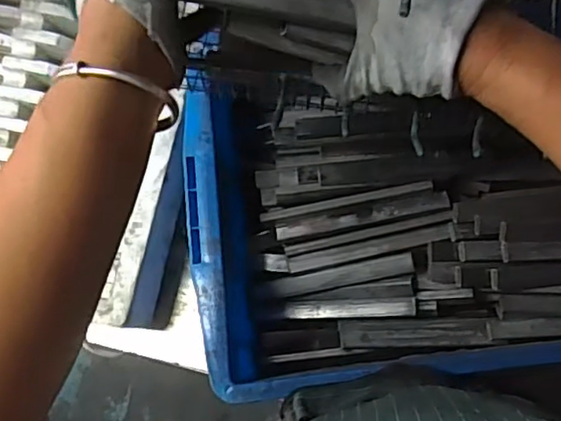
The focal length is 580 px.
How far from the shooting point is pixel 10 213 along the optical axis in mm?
285

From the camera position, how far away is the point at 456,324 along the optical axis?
585 millimetres

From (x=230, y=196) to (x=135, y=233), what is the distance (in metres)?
0.11

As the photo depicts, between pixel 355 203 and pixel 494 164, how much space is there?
0.15m

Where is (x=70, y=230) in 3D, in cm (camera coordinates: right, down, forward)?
(-10.0, 1.0, 29.5)

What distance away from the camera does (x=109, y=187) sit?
1.022 feet

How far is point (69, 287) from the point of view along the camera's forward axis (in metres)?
0.30

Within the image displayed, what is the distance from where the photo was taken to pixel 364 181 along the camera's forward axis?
580 millimetres

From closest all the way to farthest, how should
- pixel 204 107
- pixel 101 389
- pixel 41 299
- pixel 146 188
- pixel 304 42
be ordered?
1. pixel 41 299
2. pixel 304 42
3. pixel 204 107
4. pixel 146 188
5. pixel 101 389

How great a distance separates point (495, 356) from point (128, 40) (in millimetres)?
400

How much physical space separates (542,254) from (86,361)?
104.9 cm

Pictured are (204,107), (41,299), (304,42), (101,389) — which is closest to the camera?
(41,299)

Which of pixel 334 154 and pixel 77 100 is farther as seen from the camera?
pixel 334 154

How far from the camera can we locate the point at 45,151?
0.30 metres

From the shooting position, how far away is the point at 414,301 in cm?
56.9

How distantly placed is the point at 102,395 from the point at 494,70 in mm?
1188

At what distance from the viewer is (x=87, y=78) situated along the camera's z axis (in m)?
0.30

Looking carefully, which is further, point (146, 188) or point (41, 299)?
point (146, 188)

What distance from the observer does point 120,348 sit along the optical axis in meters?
0.69

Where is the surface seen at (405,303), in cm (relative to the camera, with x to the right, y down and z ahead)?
(12.6, 9.3, 57.2)

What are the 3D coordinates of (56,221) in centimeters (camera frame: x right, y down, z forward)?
(-10.4, 0.6, 29.0)

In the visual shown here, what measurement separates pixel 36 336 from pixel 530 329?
0.48m
